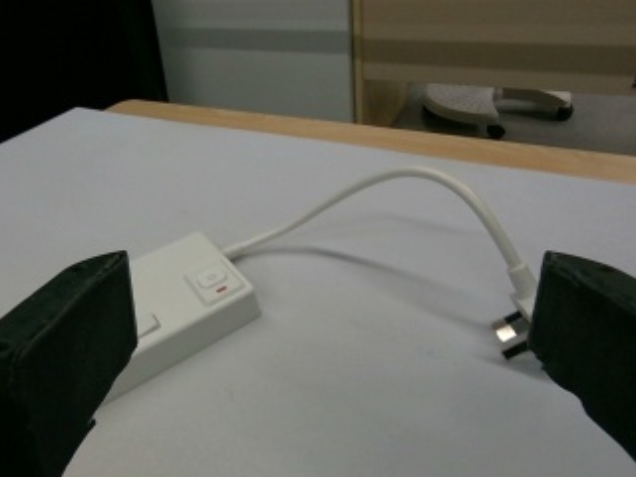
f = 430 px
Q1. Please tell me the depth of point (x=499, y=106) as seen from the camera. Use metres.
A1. Roughly 1.978 metres.

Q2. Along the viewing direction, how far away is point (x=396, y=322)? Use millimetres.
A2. Roughly 276 millimetres.

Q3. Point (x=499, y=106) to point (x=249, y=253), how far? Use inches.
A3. Roughly 76.7 inches.

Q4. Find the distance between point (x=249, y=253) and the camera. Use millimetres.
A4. Roughly 340 millimetres.

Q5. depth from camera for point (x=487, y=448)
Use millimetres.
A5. Roughly 211 millimetres.

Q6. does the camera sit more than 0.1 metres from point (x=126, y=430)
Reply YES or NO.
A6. YES.

